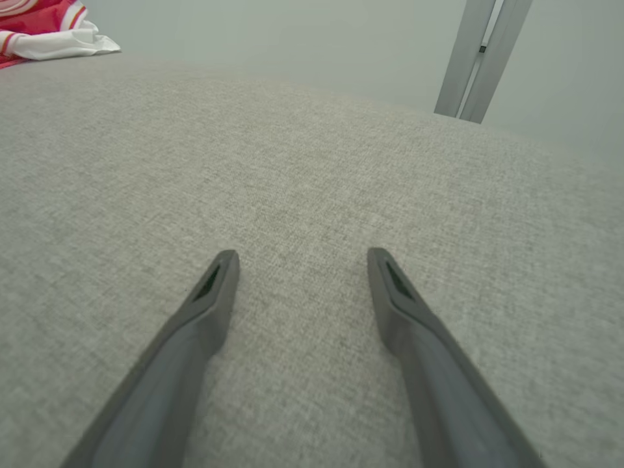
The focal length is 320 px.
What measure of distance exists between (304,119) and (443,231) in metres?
0.12

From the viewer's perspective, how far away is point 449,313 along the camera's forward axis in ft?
0.32

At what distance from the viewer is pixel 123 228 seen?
115mm

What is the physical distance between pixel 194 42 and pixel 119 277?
29.44 inches

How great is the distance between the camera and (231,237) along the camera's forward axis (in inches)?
4.55

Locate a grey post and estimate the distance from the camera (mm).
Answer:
(483,59), 470 mm

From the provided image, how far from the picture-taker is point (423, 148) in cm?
18.1

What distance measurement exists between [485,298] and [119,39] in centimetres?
100.5

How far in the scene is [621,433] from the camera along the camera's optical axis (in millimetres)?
77

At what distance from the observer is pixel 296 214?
127mm

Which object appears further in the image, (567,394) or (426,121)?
(426,121)

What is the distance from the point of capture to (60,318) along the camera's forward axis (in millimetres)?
88

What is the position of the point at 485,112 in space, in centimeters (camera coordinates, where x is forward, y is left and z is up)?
(50.7, -26.7, 18.8)

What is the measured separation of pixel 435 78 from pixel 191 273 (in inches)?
21.12

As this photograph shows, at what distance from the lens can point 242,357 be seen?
84mm

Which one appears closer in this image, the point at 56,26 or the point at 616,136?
the point at 56,26

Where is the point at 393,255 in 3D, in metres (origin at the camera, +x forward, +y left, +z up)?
(0.115, -0.028, -0.007)

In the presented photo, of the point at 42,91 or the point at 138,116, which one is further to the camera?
the point at 42,91
